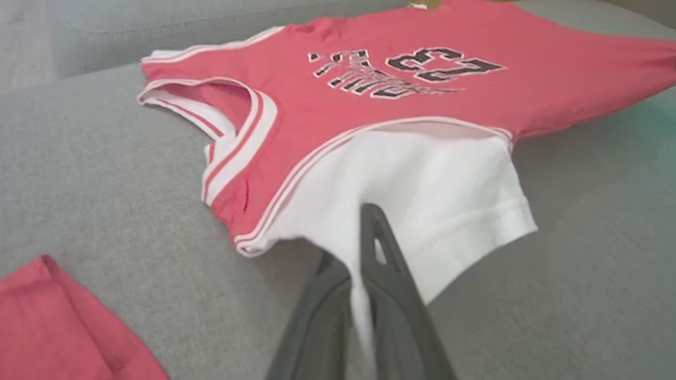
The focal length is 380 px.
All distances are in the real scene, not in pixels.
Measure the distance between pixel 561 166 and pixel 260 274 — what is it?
232mm

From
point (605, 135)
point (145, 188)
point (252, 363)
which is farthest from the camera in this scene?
point (605, 135)

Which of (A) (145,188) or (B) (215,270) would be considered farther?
(A) (145,188)

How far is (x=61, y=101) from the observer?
1.029 ft

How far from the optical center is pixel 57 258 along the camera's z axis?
0.21m

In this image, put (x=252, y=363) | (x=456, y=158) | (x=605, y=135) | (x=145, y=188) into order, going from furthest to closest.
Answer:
(x=605, y=135) > (x=145, y=188) > (x=252, y=363) > (x=456, y=158)

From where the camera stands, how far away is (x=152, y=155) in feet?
0.86

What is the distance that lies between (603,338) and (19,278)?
0.998ft

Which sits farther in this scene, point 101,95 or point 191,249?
point 101,95

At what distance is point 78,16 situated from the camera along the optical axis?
0.49 m

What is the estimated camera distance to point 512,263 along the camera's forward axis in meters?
0.23

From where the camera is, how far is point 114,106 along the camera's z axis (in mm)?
305

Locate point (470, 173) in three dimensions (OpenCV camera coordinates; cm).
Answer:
(5.4, -0.7, 15.1)

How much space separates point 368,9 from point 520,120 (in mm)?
467

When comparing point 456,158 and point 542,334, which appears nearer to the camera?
point 456,158

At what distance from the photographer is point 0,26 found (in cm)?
111.6

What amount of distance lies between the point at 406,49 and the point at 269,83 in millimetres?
146

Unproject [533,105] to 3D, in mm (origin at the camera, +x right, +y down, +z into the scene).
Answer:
(130, -56, 244)

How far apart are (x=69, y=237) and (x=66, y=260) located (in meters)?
0.02

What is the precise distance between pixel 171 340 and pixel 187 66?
0.23m

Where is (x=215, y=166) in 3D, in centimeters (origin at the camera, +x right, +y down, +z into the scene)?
(-7.4, -1.4, 23.5)

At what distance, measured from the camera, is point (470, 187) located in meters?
0.15

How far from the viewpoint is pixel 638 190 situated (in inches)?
10.77
